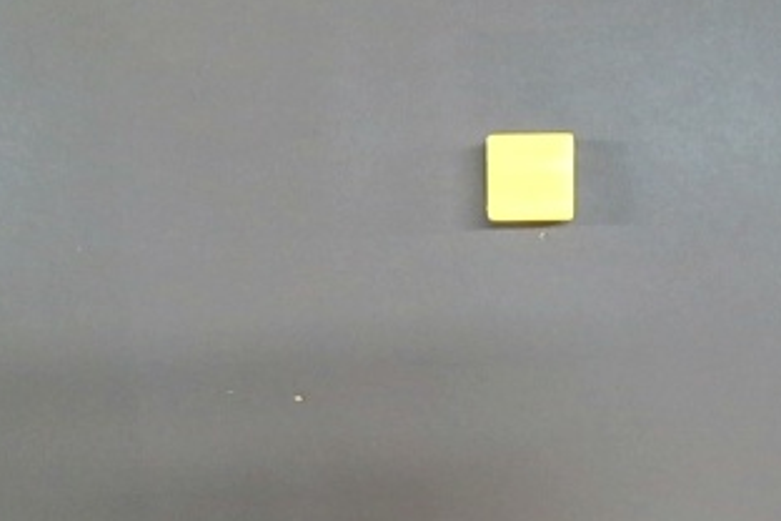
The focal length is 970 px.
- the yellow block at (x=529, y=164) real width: 0.048 m
